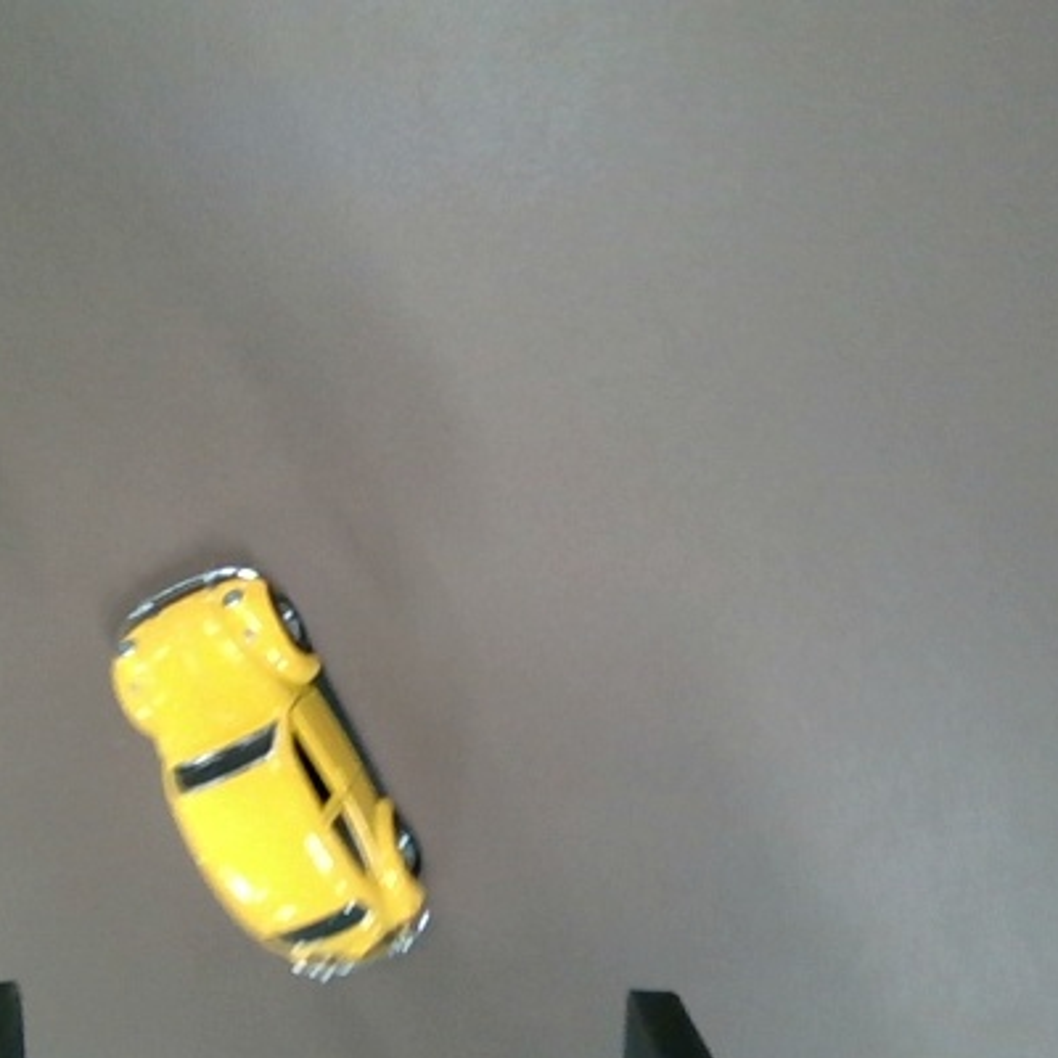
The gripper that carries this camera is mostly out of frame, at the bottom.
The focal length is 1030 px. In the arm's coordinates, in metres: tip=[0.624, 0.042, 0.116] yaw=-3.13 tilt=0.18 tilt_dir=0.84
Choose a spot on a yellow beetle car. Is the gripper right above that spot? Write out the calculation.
Yellow beetle car: at (302, 847)
Where the gripper would land: (406, 763)
Error right in the image ≈ -0.021 m
Error up in the image ≈ -0.009 m
Image right, in the arm's axes = (cos(yaw), sin(yaw)) = (cos(-3.13), sin(-3.13)) = (-1.000, -0.012)
Image up, in the arm's axes = (-sin(yaw), cos(yaw)) = (0.012, -1.000)
Move = error right · image right + error up · image up = -0.021 · (-1.000, -0.012) + (-0.009) · (0.012, -1.000) = (0.021, 0.009) m
Goal = tip + move = (0.624, 0.042) + (0.021, 0.009) = (0.645, 0.051) m
Length of the move = √(0.021² + 0.009²) = 0.023 m
Lined up (within 0.02 m)? 0.023 ≥ 0.02, so no
